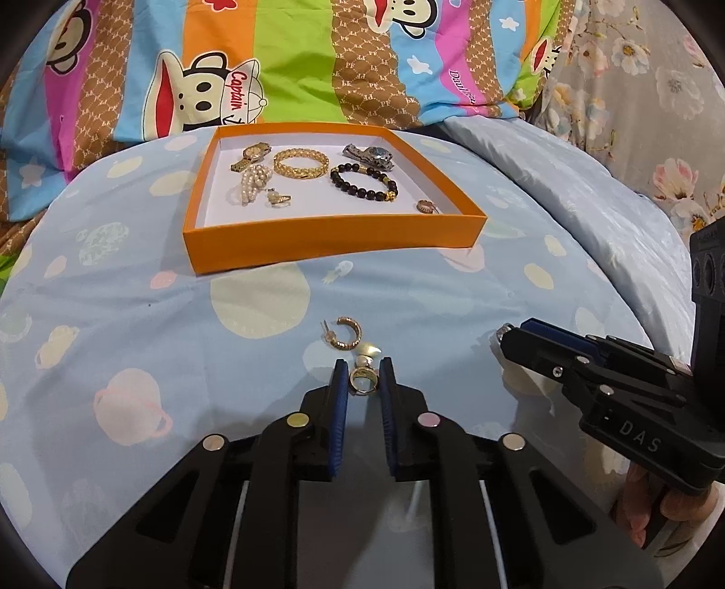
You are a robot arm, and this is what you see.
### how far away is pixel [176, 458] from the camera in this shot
8.5 cm

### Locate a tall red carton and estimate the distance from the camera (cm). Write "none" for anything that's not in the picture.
none

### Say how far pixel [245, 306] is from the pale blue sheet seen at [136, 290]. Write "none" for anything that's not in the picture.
7.8 cm

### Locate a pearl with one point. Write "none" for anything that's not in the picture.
[362, 378]

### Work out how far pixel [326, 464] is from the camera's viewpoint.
6.5 cm

